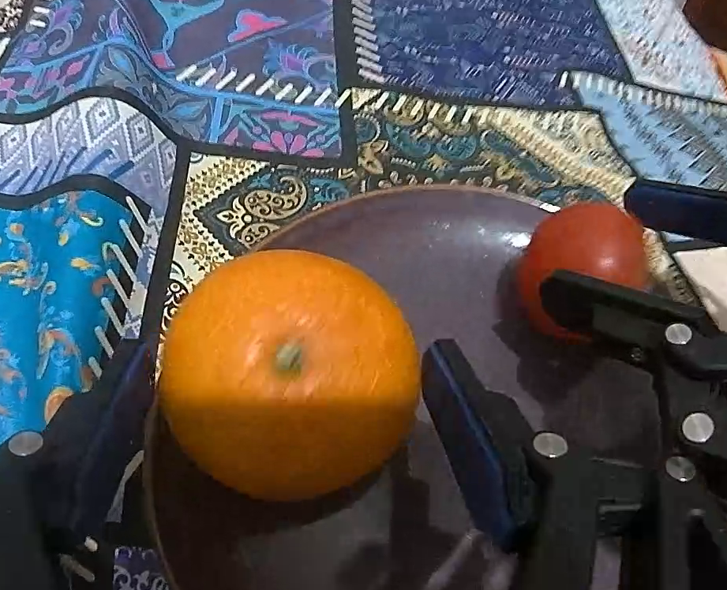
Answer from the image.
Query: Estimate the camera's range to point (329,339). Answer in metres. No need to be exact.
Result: Approximately 0.11 m.
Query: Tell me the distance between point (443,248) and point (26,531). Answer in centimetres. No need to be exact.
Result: Approximately 16 cm.
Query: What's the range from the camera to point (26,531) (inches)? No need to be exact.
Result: Approximately 2 in.
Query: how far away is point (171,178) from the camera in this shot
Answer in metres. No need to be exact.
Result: Approximately 0.18 m.
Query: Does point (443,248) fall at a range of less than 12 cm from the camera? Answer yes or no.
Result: No.
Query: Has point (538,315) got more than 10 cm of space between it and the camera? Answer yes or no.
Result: Yes.
